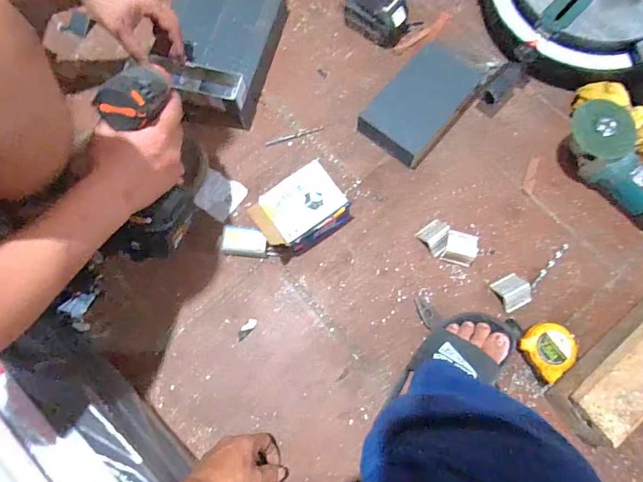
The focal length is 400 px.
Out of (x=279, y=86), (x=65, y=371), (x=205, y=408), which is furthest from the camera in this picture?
(x=279, y=86)

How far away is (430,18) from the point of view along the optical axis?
0.78m

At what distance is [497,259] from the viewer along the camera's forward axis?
645mm

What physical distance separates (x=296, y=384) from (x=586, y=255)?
515 millimetres

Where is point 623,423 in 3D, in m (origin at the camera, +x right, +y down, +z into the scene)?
(0.379, 0.229, 0.491)

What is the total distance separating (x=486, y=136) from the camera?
70.4 cm

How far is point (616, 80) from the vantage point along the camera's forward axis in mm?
695

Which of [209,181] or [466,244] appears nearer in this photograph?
[466,244]

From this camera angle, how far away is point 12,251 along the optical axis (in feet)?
1.23

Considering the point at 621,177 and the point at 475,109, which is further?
the point at 475,109

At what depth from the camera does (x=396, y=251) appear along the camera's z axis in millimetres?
661

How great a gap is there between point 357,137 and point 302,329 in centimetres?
34.8

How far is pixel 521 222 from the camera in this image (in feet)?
2.16

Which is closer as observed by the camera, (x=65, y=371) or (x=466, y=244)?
(x=65, y=371)

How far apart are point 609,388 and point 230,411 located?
20.52 inches

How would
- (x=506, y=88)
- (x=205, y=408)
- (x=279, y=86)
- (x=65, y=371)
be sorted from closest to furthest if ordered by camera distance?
(x=65, y=371), (x=205, y=408), (x=506, y=88), (x=279, y=86)

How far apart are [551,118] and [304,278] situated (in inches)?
20.90

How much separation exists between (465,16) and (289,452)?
835 millimetres

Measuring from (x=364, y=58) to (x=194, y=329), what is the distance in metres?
0.58

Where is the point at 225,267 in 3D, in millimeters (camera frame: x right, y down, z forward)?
(-157, 44, 660)

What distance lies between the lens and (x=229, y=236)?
0.65 meters

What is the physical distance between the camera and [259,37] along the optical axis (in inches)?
28.56

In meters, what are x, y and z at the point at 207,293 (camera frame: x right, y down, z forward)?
(-0.183, 0.085, 0.652)
